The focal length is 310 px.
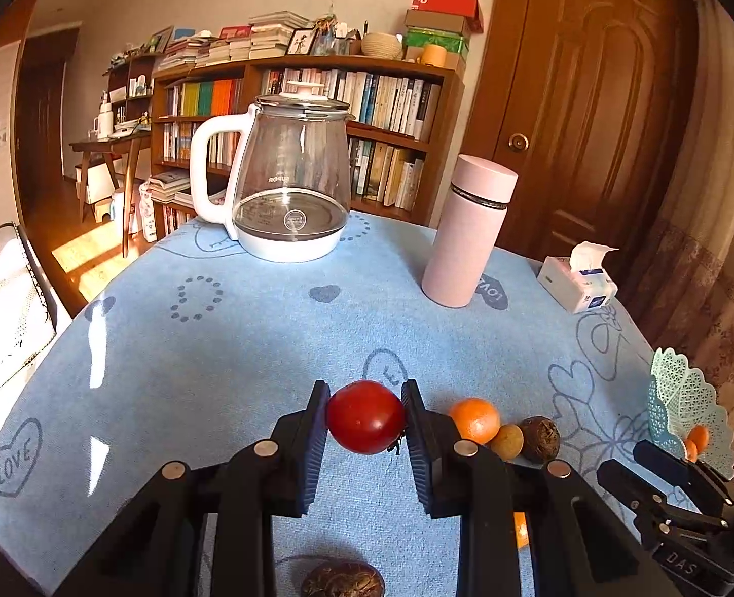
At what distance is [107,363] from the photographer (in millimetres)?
184

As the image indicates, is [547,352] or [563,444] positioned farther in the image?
[547,352]

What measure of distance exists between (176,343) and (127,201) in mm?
1869

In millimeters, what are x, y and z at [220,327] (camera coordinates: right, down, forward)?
(-127, 25, 250)

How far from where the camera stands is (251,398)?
8.15 inches

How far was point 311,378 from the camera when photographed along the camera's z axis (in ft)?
0.768

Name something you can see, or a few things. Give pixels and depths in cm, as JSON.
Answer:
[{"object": "blue tablecloth", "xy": [216, 340], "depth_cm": 23.9}, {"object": "red tomato", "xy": [365, 417], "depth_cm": 10.3}]

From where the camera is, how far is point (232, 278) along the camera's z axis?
1.004 feet

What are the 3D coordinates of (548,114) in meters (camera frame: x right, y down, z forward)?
(0.655, -0.672, 0.842)

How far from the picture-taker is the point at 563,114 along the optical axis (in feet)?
2.673

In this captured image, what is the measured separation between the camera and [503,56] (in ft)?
2.624

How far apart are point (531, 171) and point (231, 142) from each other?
4.240 feet

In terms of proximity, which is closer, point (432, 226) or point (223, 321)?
point (223, 321)

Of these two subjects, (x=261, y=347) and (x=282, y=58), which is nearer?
(x=261, y=347)

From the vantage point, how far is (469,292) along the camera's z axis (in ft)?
1.125

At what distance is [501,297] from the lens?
386 millimetres

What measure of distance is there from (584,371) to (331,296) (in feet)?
0.990

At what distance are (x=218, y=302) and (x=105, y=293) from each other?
0.429ft
